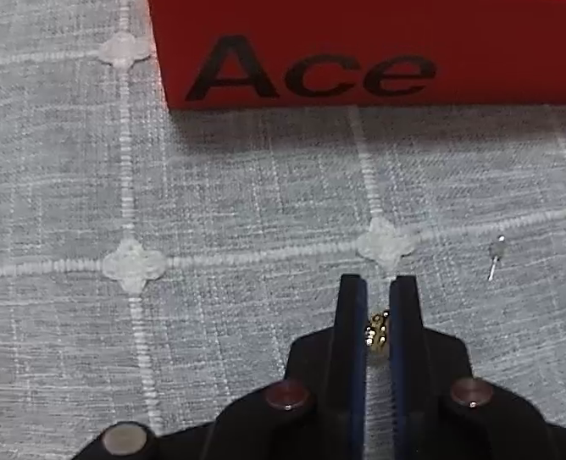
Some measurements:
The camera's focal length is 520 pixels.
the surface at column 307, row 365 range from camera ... 9.8 centimeters
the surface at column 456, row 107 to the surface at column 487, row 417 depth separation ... 8.8 centimeters
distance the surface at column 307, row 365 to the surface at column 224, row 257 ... 5.2 centimeters
